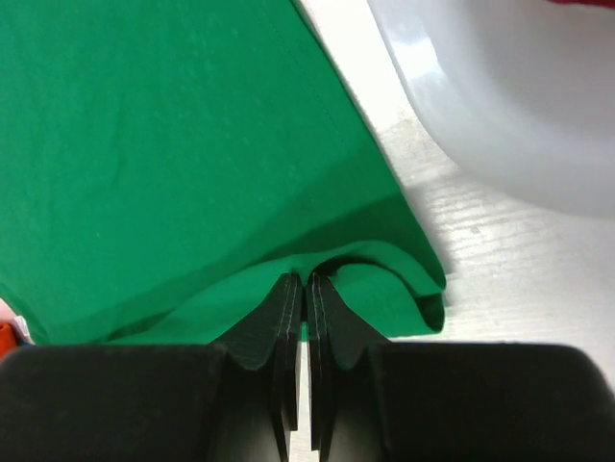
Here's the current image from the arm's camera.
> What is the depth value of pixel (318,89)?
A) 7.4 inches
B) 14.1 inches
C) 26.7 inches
A) 7.4 inches
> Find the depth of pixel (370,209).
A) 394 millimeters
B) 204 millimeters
B) 204 millimeters
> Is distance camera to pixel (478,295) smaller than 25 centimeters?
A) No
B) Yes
B) Yes
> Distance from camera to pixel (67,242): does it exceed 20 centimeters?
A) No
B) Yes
B) Yes
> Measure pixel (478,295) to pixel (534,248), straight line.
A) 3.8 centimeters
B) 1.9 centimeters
A) 3.8 centimeters
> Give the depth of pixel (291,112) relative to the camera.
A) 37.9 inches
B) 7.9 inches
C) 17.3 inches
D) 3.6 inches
B) 7.9 inches
